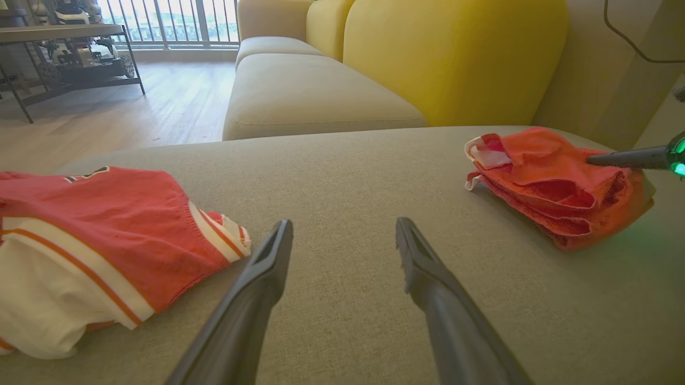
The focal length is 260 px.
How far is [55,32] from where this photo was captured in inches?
50.27

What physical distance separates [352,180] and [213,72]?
2.693m

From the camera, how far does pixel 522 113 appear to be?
74.1cm

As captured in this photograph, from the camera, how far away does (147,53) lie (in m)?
2.763

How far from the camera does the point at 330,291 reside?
0.678 ft

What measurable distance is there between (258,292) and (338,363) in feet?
0.441

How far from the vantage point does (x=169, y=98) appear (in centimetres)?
179.7

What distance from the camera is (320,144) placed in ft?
1.406

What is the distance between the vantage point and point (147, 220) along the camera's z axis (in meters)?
0.205

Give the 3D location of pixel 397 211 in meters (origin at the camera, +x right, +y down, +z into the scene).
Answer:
(0.063, 0.030, 0.287)

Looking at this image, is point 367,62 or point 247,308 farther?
point 367,62

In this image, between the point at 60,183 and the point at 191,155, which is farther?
the point at 191,155

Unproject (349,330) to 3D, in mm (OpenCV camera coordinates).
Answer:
(7, 104, 185)

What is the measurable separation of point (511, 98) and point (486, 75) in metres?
0.115

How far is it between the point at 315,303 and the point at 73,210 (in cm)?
19.6

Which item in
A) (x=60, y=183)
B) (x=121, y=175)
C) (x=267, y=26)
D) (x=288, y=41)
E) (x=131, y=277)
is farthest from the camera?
(x=267, y=26)

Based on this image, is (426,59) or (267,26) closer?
(426,59)

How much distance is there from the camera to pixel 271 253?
0.084 m

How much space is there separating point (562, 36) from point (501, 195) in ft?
2.140

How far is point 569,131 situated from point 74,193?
98.1 centimetres

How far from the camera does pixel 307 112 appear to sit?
0.692 metres

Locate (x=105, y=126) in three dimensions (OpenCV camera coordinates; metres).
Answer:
(-1.252, -0.304, 1.355)

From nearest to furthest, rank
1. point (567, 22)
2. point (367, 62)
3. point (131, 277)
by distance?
point (131, 277)
point (567, 22)
point (367, 62)
